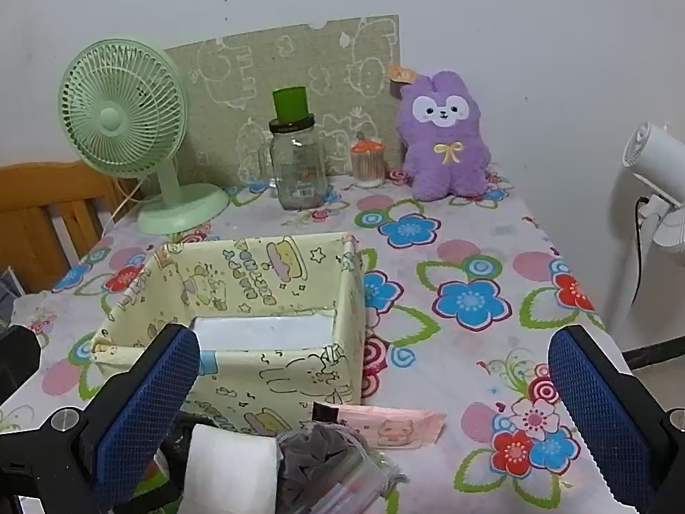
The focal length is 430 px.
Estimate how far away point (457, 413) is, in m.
0.300
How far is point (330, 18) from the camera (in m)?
0.681
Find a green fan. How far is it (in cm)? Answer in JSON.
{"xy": [121, 94], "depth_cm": 50.1}
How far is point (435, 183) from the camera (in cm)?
64.3
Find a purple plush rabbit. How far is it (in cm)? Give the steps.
Pixel: (439, 113)
Endpoints: (404, 142), (479, 130)
Apparent size = √((479 - 404)² + (142 - 130)²) = 76 px
Actual size ≈ 12.2 cm
Depth = focal length · actual size / apparent size = 430 · 12.2 / 76 = 69.0 cm
